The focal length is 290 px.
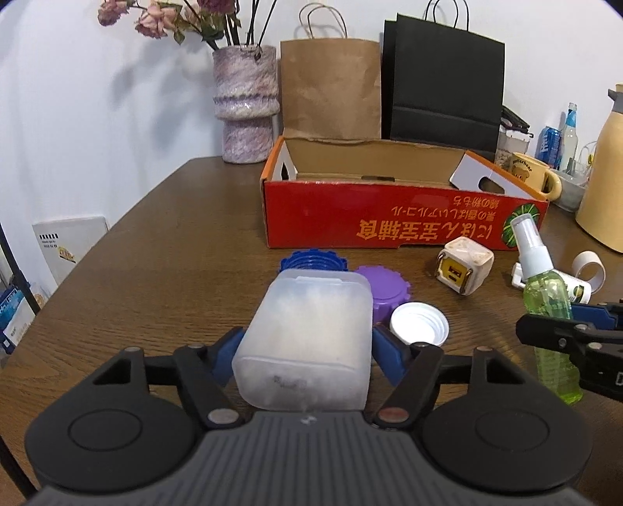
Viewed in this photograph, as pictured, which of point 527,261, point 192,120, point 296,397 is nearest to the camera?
point 296,397

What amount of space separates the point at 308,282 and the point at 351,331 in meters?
0.048

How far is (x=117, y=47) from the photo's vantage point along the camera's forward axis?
18.29 inches

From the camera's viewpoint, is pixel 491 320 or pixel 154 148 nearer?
pixel 491 320

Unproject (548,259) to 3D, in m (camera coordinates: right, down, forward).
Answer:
(0.153, 0.000, 0.140)

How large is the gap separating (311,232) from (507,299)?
202 millimetres

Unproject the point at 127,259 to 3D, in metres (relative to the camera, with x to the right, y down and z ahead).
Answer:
(-0.198, -0.001, 0.273)

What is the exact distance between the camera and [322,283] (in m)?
0.167

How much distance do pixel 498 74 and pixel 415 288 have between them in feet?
1.790

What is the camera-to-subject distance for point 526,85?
0.509 m

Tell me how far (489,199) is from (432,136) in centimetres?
32.8

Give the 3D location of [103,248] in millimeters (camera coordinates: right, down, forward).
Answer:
(-253, -14, 292)

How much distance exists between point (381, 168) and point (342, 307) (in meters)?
0.383

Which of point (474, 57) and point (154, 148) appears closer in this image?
point (474, 57)

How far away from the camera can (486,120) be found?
48.2 cm

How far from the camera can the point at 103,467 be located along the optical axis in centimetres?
3.4

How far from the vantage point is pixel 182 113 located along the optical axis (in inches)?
23.20

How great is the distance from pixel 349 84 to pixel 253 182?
287 millimetres

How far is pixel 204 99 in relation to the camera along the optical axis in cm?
57.4

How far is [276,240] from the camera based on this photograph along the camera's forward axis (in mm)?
282

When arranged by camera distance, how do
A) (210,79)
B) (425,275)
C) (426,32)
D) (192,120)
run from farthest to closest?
(192,120)
(210,79)
(426,32)
(425,275)

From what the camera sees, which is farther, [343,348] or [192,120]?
[192,120]

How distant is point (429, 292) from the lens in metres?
0.234
